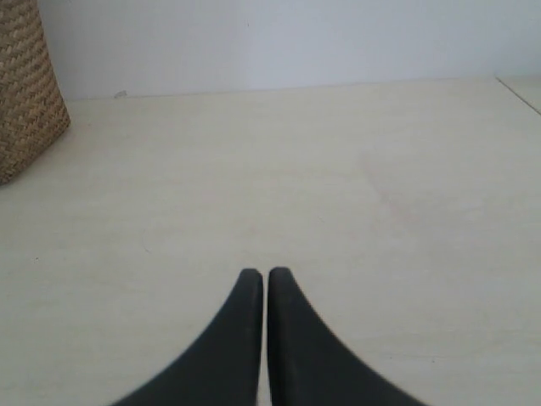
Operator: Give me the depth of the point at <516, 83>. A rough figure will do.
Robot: 0.62 m
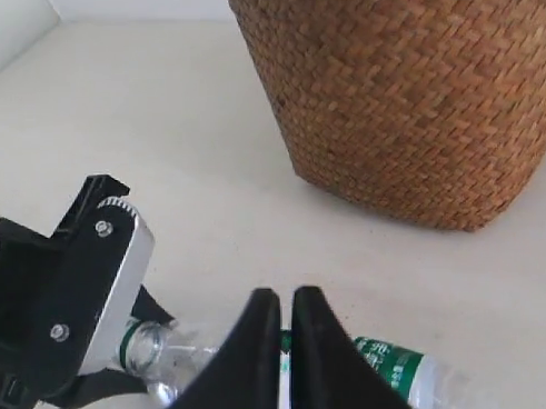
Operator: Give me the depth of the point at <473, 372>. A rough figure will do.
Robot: 0.30 m
